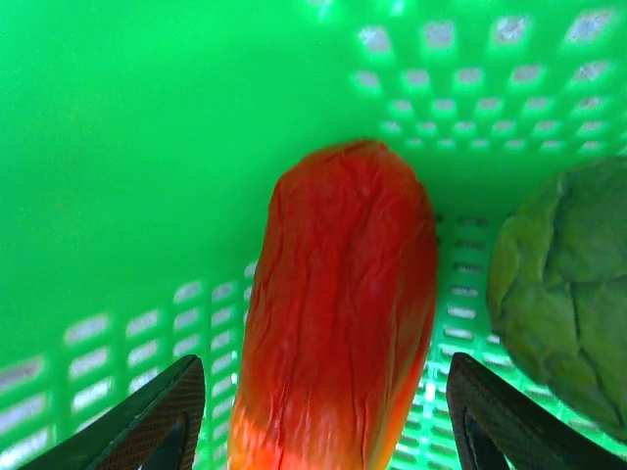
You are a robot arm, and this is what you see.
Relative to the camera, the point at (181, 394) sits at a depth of 80 millimetres.
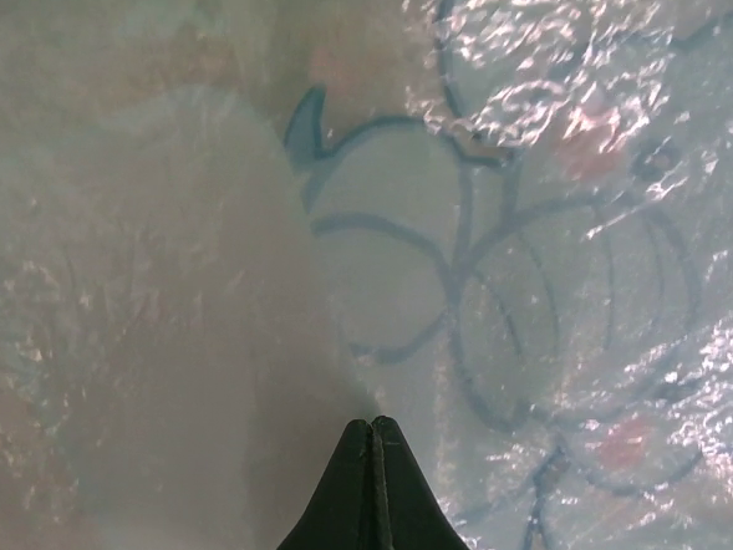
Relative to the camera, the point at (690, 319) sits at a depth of 115 millimetres.
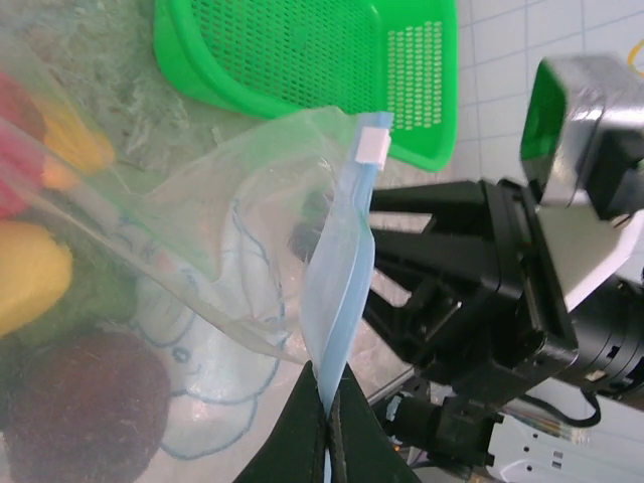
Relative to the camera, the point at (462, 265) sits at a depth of 144 millimetres.
